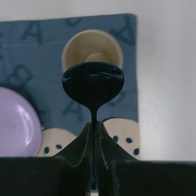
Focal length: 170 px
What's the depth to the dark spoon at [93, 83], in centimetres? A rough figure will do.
I'd estimate 13 centimetres.
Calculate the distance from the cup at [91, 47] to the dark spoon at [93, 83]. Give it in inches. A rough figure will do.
I'd say 8 inches.
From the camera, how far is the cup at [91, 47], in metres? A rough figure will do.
Around 0.31 metres.
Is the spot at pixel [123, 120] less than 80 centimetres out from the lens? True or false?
True
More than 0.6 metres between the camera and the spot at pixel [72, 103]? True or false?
False
